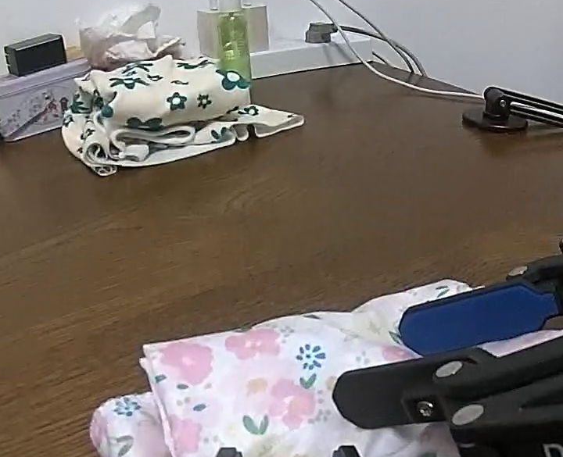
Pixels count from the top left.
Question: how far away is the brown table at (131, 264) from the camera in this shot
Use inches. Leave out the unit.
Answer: 12.3

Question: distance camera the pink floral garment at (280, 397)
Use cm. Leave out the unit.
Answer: 16.4

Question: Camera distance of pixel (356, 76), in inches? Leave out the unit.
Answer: 25.5

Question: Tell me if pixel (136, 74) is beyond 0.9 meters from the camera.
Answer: No.

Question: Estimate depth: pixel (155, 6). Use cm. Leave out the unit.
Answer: 57.8

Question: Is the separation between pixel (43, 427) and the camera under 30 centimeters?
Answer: Yes.

